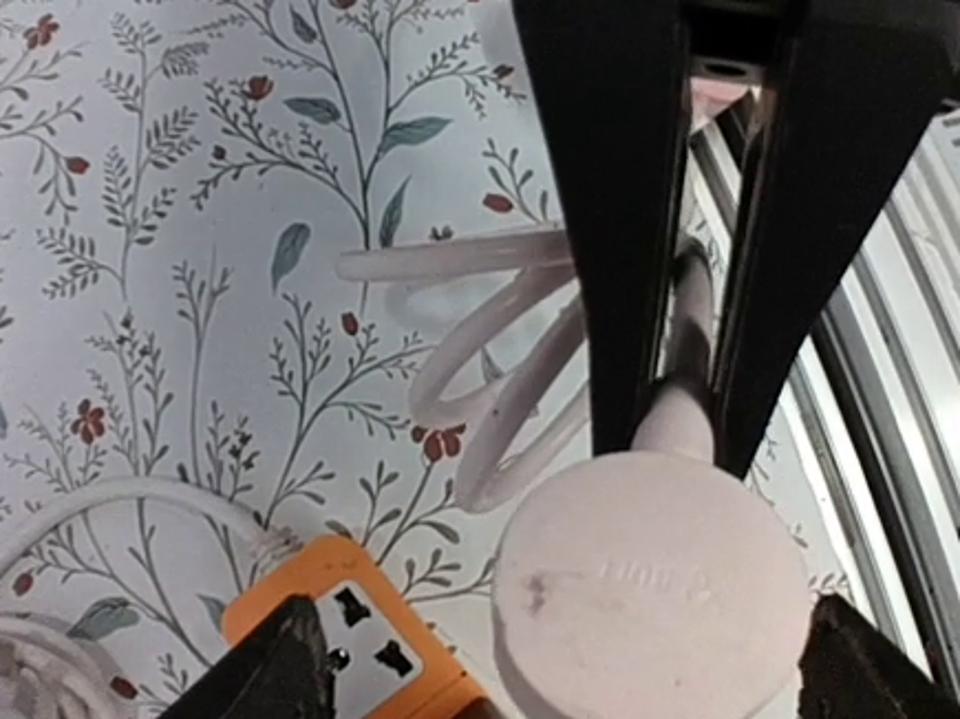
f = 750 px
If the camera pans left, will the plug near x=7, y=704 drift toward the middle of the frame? yes
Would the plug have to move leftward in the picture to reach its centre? no
